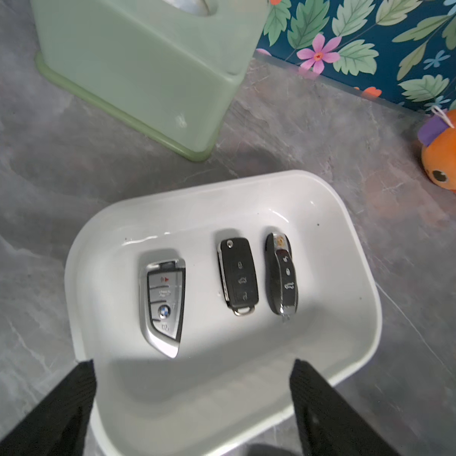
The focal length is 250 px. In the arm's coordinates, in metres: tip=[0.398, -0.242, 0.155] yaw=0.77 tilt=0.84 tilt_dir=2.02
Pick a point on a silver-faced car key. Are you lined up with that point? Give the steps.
Silver-faced car key: at (163, 305)
Where the gripper would land if it went straight down: (149, 344)
Gap right in the picture ≈ 0.009 m
Gap up in the picture ≈ 0.028 m
Picture right, in the arm's axes = (cos(yaw), sin(yaw)) = (cos(0.77), sin(0.77)) = (0.718, 0.696)
Picture up, in the arm's axes = (-sin(yaw), cos(yaw)) = (-0.696, 0.718)
Move = gap right × picture right + gap up × picture up = 0.009 × (0.718, 0.696) + 0.028 × (-0.696, 0.718) = (-0.013, 0.026) m
Target = tip + move = (0.398, -0.242) + (-0.013, 0.026) = (0.385, -0.216) m
Distance to move = √((-0.013)² + 0.026²) = 0.029 m
Lined up (within 0.02 m)? 0.029 ≥ 0.02, so no
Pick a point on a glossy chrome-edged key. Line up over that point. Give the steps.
Glossy chrome-edged key: at (282, 272)
Where the gripper would land if it went straight down: (149, 344)
Gap right in the picture ≈ 0.125 m
Gap up in the picture ≈ 0.058 m
Picture right, in the arm's axes = (cos(yaw), sin(yaw)) = (cos(0.77), sin(0.77)) = (0.718, 0.696)
Picture up, in the arm's axes = (-sin(yaw), cos(yaw)) = (-0.696, 0.718)
Move = gap right × picture right + gap up × picture up = 0.125 × (0.718, 0.696) + 0.058 × (-0.696, 0.718) = (0.049, 0.129) m
Target = tip + move = (0.398, -0.242) + (0.049, 0.129) = (0.447, -0.113) m
Distance to move = √(0.049² + 0.129²) = 0.138 m
Lined up before the move (within 0.02 m)? 0.138 ≥ 0.02, so no
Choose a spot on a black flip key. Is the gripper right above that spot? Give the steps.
Black flip key: at (239, 274)
Where the gripper would land if it went straight down: (149, 344)
Gap right in the picture ≈ 0.079 m
Gap up in the picture ≈ 0.054 m
Picture right, in the arm's axes = (cos(yaw), sin(yaw)) = (cos(0.77), sin(0.77)) = (0.718, 0.696)
Picture up, in the arm's axes = (-sin(yaw), cos(yaw)) = (-0.696, 0.718)
Move = gap right × picture right + gap up × picture up = 0.079 × (0.718, 0.696) + 0.054 × (-0.696, 0.718) = (0.019, 0.094) m
Target = tip + move = (0.398, -0.242) + (0.019, 0.094) = (0.417, -0.148) m
Distance to move = √(0.019² + 0.094²) = 0.096 m
Lined up (within 0.02 m)? 0.096 ≥ 0.02, so no
